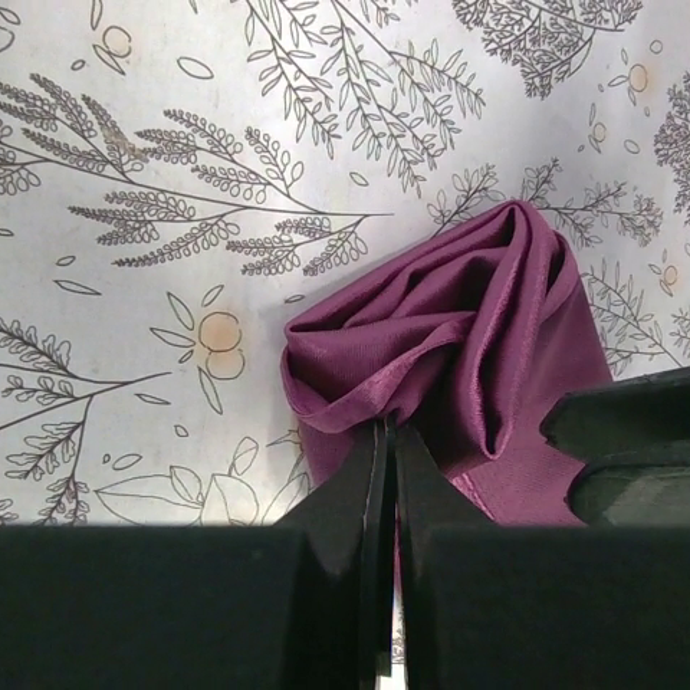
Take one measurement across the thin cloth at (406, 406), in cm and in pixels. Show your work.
Real size: about 8.9 cm
Edges: (303, 441), (599, 344)
Size in the image = sqrt((599 - 303)^2 + (441 - 344)^2) = 311 px
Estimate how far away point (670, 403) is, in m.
0.14
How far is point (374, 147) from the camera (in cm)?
16.5
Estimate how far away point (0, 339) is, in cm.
13.0
